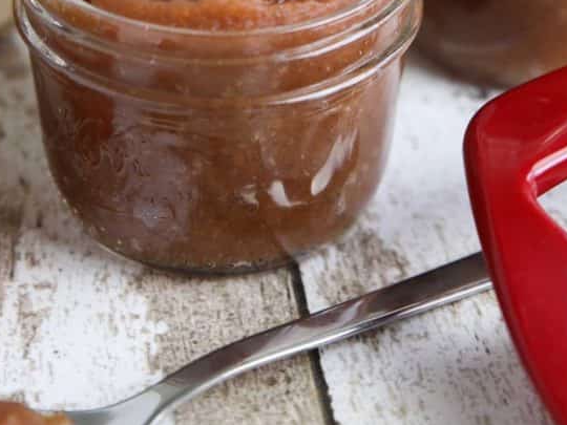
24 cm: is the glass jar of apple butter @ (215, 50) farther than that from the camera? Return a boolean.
true
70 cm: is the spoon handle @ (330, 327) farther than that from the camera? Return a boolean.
false
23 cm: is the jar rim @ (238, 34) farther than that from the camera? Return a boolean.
true
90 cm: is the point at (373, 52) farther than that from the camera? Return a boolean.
false
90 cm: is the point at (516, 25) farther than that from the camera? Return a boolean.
false
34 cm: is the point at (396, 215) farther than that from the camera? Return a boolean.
true
